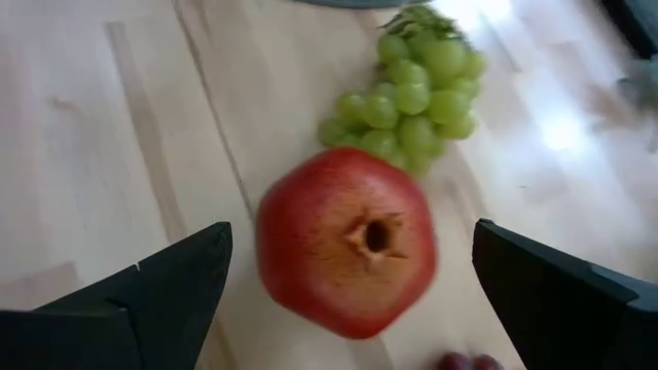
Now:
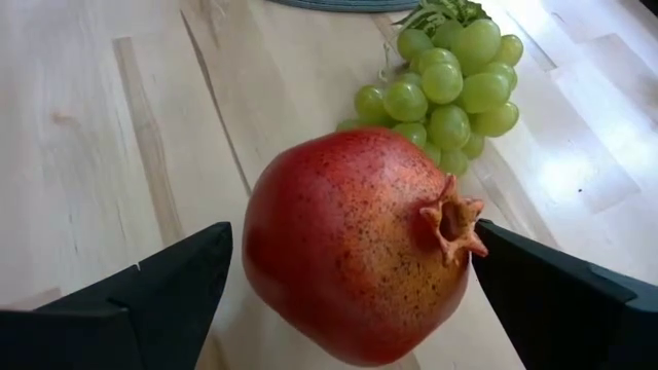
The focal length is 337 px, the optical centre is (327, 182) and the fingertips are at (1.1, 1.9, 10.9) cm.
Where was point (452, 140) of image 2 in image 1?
[418, 146]
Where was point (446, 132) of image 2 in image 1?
[413, 139]
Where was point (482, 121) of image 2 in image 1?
[445, 129]
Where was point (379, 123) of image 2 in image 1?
[357, 127]
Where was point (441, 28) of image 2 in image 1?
[417, 36]
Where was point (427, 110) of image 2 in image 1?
[397, 118]
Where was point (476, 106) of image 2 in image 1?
[440, 118]
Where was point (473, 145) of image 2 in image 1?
[435, 148]
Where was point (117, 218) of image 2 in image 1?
[122, 204]
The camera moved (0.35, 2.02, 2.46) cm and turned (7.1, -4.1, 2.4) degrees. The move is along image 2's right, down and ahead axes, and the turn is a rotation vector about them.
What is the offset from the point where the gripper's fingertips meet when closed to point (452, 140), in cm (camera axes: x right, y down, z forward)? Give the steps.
In image 1: (418, 146)
Lens distortion: small
With the camera's turn undone = (418, 146) rotated by (-7.1, 4.1, -2.4) degrees = (443, 183)
Parallax in y = 183 - 140 = 43 px
Pixels from centre = 183 - 182 = 1 px
Depth = (focal length · move down - pixels from centre · move ahead) / parallax = (337 · 2.02 - 1 · 2.46) / 43 = (680.74 - 2.46) / 43 = 678.28 / 43 = 15.8 cm
Right of the camera = (x - centre x) · depth / focal length = (452 - 327) · 15.8 / 337 = 5.9 cm
Down from the camera = (y - centre y) · depth / focal length = (140 - 182) · 15.8 / 337 = -2.0 cm
From the fingertips = (right, down, depth) - fingertips = (5.9, -2.0, 15.8) - (1.1, 1.9, 10.9) = (4.8, -3.9, 4.9) cm
Between the fingers? no
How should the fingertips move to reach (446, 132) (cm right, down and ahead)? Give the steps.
In image 1: (413, 139)
Lens distortion: small
With the camera's turn undone = (413, 139) rotated by (-7.1, 4.1, -2.4) degrees = (437, 176)
Parallax in y = 176 - 132 = 44 px
Pixels from centre = 176 - 182 = -6 px
Depth = (focal length · move down - pixels from centre · move ahead) / parallax = (337 · 2.02 - (-6) · 2.46) / 44 = (680.74 - (-14.76)) / 44 = 695.5 / 44 = 15.8 cm
Right of the camera = (x - centre x) · depth / focal length = (446 - 327) · 15.8 / 337 = 5.6 cm
Down from the camera = (y - centre y) · depth / focal length = (132 - 182) · 15.8 / 337 = -2.3 cm
From the fingertips = (right, down, depth) - fingertips = (5.6, -2.3, 15.8) - (1.1, 1.9, 10.9) = (4.5, -4.2, 4.9) cm
Between the fingers? no
